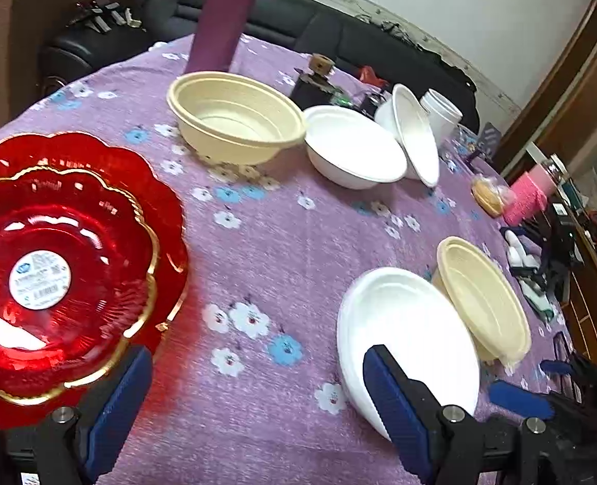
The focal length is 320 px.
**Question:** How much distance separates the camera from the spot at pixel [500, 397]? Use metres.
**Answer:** ~0.176 m

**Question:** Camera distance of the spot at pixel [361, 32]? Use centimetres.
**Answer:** ~129.1 cm

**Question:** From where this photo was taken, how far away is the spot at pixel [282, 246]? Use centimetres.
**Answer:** ~26.2 cm

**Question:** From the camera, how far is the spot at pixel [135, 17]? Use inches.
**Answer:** ~44.2 in

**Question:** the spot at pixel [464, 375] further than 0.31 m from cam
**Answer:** No

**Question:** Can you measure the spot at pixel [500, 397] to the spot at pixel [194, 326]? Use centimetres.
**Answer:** ~22.4 cm

